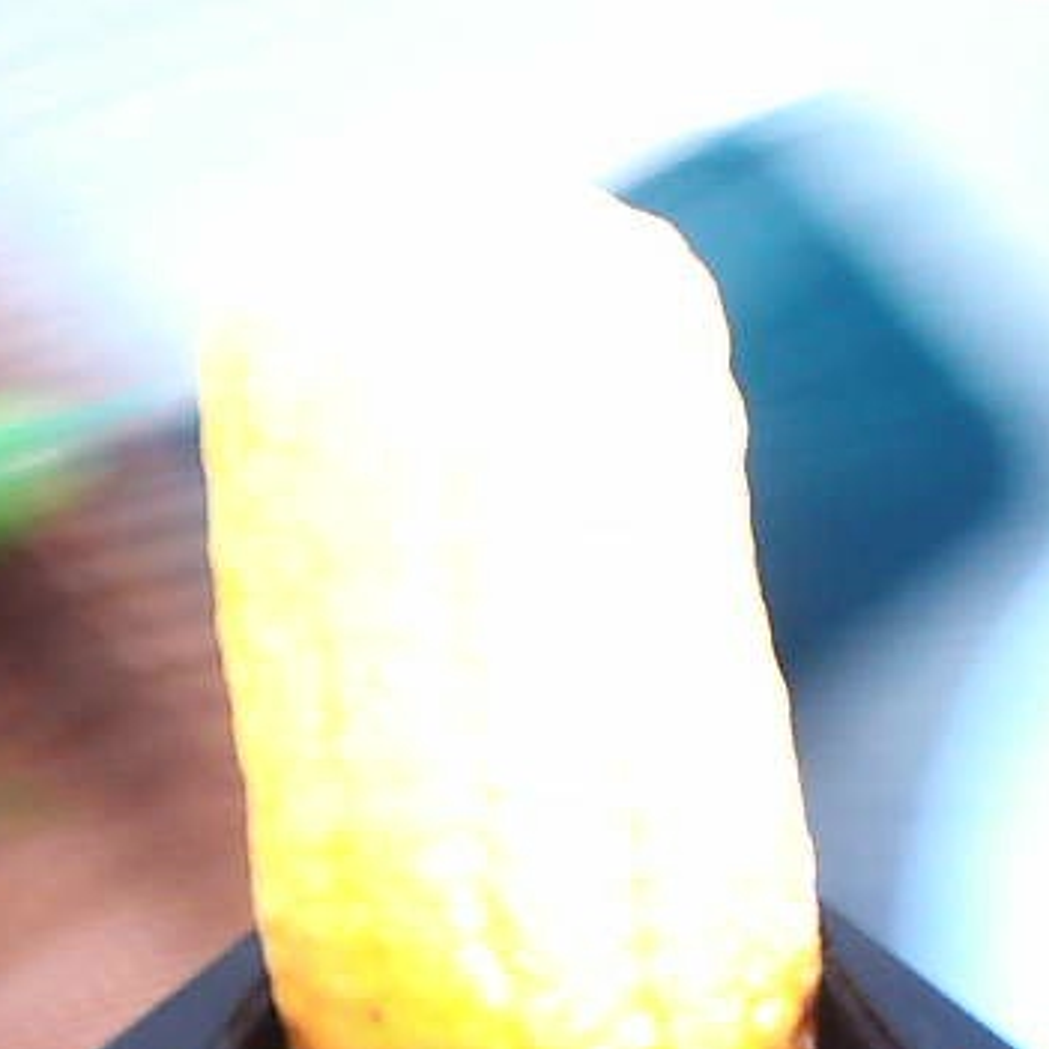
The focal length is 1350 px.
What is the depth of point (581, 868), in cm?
8.7
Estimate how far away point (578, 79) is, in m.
0.463
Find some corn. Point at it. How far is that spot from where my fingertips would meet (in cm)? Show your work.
Where the fingertips would meet: pixel (568, 943), depth: about 12.3 cm
Corn: pixel (512, 796), depth: about 8.7 cm
Forward = object depth - fingertip depth = 8.7 - 12.3 = -3.6 cm
Right of the fingertips: about -0.4 cm
Down from the fingertips: about -1.8 cm
Total distance = sqrt(forward^2 + right^2 + down^2) = sqrt((-3.6)^2 + (-0.4)^2 + (-1.8)^2) = 4.0 cm
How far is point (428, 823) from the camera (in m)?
0.087
